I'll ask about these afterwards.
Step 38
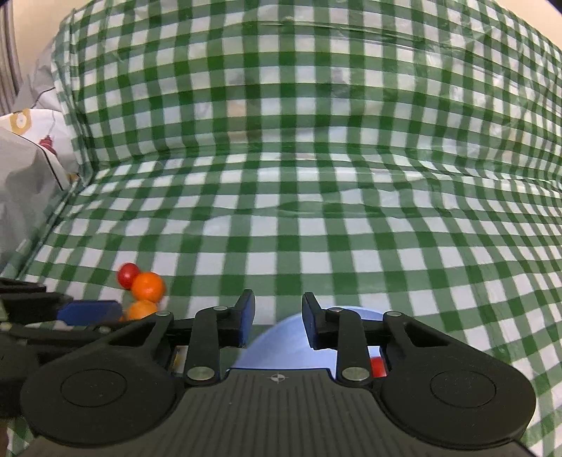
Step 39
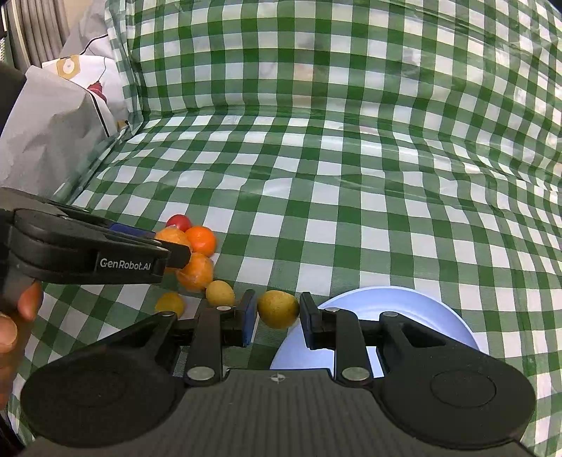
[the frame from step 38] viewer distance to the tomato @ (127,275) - 0.250 metres.
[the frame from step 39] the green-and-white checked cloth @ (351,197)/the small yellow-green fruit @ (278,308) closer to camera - The small yellow-green fruit.
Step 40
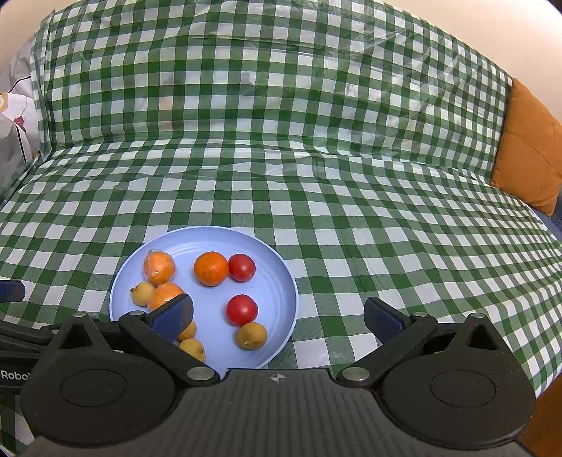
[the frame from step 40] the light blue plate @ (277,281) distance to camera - 0.290 metres.
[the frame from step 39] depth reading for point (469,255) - 0.255 metres.
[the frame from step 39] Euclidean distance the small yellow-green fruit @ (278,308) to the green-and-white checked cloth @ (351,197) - 0.216 metres.
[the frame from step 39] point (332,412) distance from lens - 0.044 metres.
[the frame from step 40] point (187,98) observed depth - 0.496 metres.
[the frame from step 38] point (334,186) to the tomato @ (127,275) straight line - 0.285 metres.
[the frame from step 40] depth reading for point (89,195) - 0.361 metres.
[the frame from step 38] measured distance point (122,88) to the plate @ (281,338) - 0.492 metres.
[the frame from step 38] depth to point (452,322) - 0.208 metres.
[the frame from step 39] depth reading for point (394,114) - 0.399 metres.
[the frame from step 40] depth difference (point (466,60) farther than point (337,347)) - 0.253 metres.
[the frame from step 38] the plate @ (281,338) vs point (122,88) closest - The plate @ (281,338).
